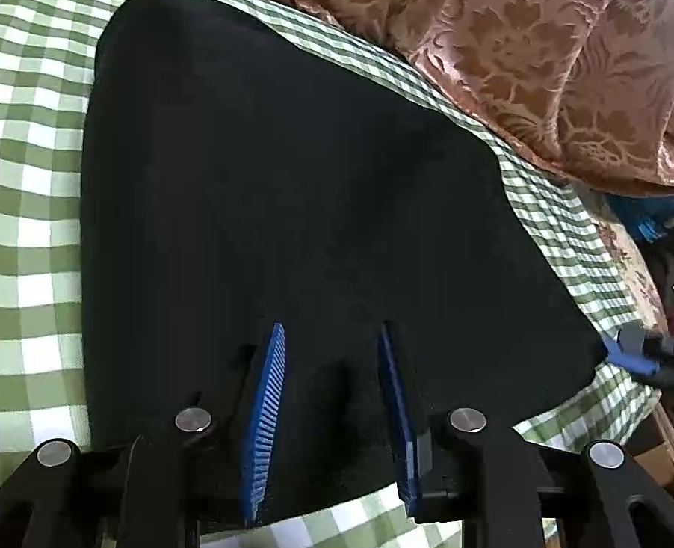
How far is the spot at pixel <551, 249> from me, looking through this camera?
Around 21.0 inches.
How far is the spot at pixel <354, 22> from me, looking through this camera?
Around 21.2 inches.
How far is the spot at pixel <476, 22> from me, looking through this camera?
Around 20.7 inches.
How far is the spot at pixel <351, 541> from me, looking through this camera?
Around 6.7 inches.
How far is the spot at pixel <22, 424> from me, looking through this camera?
Around 4.8 inches.
How far is the spot at pixel <492, 90> from me, looking through this camera?
Around 23.9 inches.
